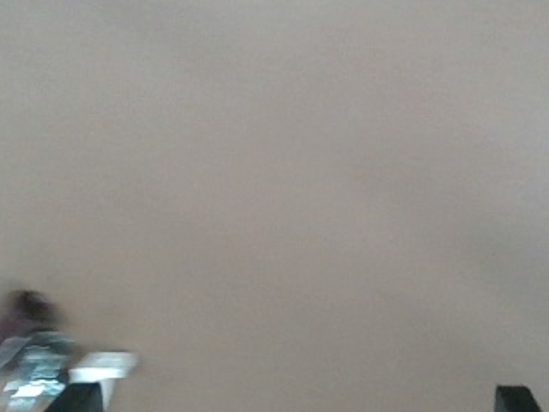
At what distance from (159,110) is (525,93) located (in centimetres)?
23.1

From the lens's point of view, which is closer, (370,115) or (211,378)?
(370,115)

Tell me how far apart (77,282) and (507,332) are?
294 mm

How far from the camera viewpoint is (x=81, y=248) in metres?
0.466

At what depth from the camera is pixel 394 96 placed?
0.407m

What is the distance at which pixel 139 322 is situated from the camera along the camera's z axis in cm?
47.4

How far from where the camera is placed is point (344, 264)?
1.446 ft

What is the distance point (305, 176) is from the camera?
0.429 metres

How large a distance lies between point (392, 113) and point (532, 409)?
295 mm

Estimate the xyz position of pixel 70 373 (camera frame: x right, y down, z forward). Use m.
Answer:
(-0.141, 0.117, 0.486)

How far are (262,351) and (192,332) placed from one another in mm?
50

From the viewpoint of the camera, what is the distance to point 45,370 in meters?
0.477

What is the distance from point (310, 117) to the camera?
0.418m

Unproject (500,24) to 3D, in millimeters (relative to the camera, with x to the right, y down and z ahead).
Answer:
(137, -110, 385)

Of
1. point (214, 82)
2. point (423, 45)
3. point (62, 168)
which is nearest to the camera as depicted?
point (423, 45)

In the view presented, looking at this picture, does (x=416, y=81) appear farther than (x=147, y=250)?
No

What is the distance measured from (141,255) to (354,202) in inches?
5.88

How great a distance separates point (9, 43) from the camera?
0.436 meters

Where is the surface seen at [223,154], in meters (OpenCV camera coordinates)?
(-0.032, -0.034, 0.433)

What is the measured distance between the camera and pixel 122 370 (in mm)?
476

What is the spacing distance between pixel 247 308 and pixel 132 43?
0.190 m

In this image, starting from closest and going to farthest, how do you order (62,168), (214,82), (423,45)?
(423,45), (214,82), (62,168)

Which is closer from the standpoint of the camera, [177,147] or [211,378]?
[177,147]
